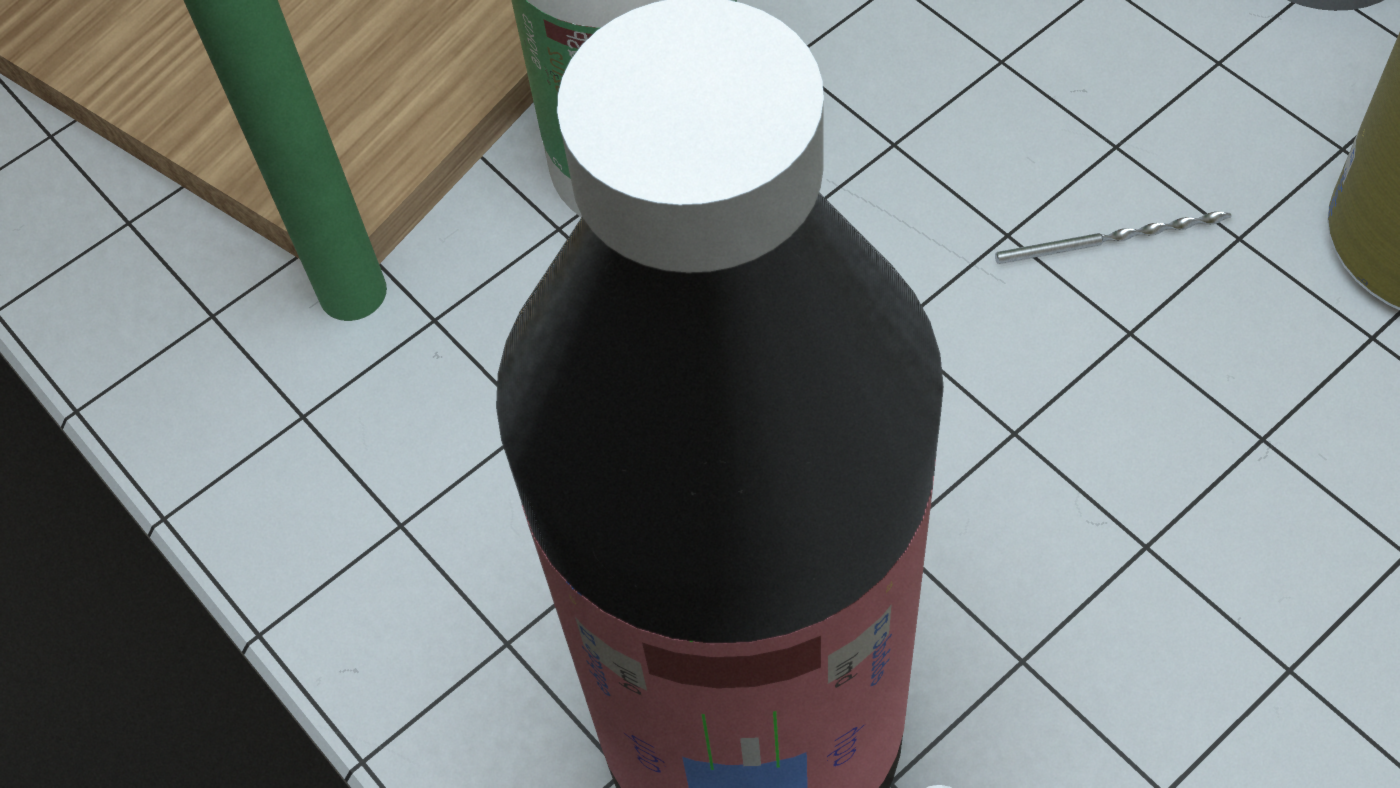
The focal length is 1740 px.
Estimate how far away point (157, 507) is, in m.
0.407
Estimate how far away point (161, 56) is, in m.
0.463
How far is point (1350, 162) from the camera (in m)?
0.406
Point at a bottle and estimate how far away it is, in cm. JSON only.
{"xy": [722, 419], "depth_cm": 21.8}
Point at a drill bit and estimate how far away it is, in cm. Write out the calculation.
Position in the image: (1101, 238)
Edge pixels: (995, 258), (1230, 214)
Apparent size = √((1230 − 995)² + (258 − 214)²) = 239 px
Physical size ≈ 5.9 cm
Distance = focal length × physical size ÷ apparent size = 1740 × 5.9 ÷ 239 = 43.0 cm
